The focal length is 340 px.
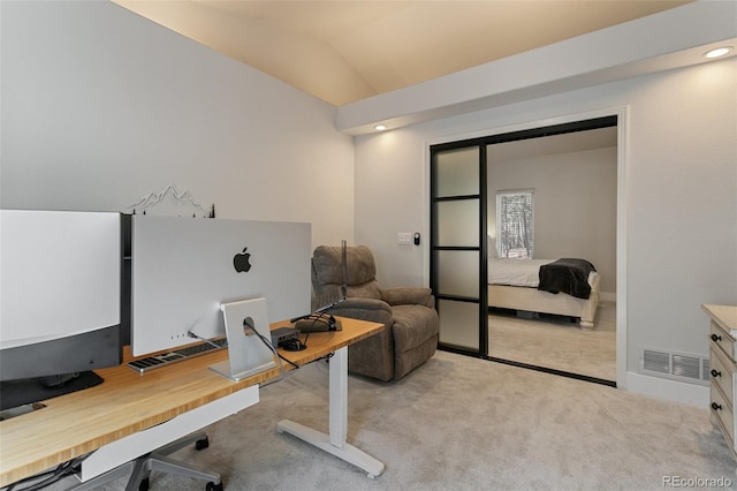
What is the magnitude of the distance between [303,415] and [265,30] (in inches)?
132

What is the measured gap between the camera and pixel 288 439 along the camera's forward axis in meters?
1.94

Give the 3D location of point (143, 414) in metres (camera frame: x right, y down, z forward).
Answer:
(-0.57, 0.42, 0.86)

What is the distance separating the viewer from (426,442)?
1.91m

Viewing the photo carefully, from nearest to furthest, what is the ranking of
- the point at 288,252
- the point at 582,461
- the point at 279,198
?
the point at 288,252, the point at 582,461, the point at 279,198

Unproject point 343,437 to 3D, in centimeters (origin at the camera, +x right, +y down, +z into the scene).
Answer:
(-13, 98, 176)

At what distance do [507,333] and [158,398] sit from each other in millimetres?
3853

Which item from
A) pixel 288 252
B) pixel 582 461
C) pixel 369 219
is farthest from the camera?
pixel 369 219

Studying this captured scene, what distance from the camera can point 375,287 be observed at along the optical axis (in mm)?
3447

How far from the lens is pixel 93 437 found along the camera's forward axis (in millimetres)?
763

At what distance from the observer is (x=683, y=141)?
2.39m

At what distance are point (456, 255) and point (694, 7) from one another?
2377mm

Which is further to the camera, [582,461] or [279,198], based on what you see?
[279,198]

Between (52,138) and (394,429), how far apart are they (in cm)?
254

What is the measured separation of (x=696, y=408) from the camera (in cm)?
229

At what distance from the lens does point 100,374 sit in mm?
1110

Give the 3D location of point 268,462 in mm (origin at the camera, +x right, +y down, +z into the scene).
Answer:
(-504, 1099, 1734)

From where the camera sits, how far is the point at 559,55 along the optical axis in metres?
2.56

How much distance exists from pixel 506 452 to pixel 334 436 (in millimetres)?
917

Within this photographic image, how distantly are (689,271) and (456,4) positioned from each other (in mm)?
2904

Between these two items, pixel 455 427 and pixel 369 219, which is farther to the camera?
pixel 369 219

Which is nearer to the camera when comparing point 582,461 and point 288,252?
point 288,252

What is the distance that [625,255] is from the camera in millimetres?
2596
